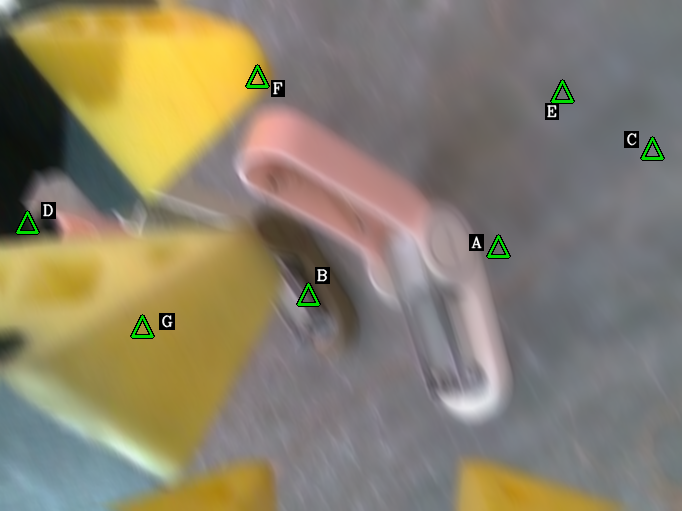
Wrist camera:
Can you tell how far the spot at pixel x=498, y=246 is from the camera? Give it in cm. The spot at pixel x=498, y=246 sits about 17.7 centimetres away.
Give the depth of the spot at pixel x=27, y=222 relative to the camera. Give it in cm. Somewhere near 16.6 centimetres.
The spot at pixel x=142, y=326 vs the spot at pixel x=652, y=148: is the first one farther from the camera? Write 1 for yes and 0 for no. 0
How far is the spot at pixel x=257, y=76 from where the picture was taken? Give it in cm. Estimated at 15.9 centimetres.
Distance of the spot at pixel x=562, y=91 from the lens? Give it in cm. About 15.8 centimetres from the camera.
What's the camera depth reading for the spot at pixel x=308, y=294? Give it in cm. It's 23.3 centimetres away.
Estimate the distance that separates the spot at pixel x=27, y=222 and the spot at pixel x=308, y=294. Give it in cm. Best guess: 10.5 centimetres.
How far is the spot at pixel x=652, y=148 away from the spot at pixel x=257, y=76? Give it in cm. Best guess: 10.5 centimetres.
